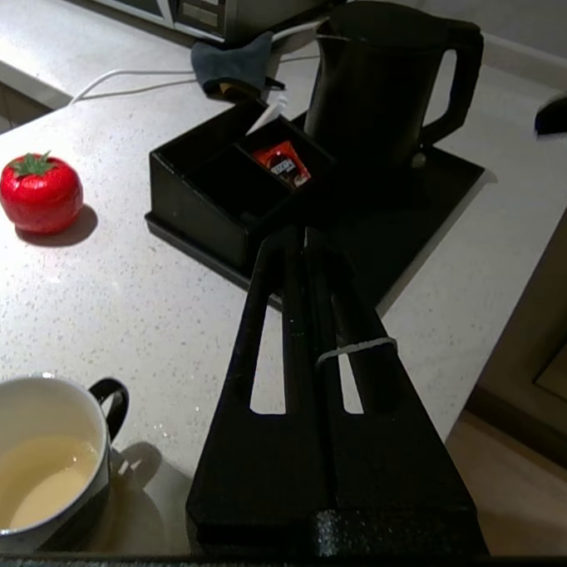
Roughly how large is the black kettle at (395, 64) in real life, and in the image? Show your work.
Physical size ≈ 16.1 cm
Edges: (383, 167), (403, 6)
Size in pixels = √((403 − 383)² + (167 − 6)²) = 162 px
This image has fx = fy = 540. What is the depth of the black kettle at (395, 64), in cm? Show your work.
Distance = focal length × physical size / size in pixels = 540 × 16.1 / 162 = 53.7 cm
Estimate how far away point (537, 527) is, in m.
1.21
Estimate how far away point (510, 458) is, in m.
1.32
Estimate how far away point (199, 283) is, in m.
0.51
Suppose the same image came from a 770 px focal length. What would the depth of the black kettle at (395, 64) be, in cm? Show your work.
Distance = focal length × physical size / size in pixels = 770 × 16.1 / 162 = 76.5 cm
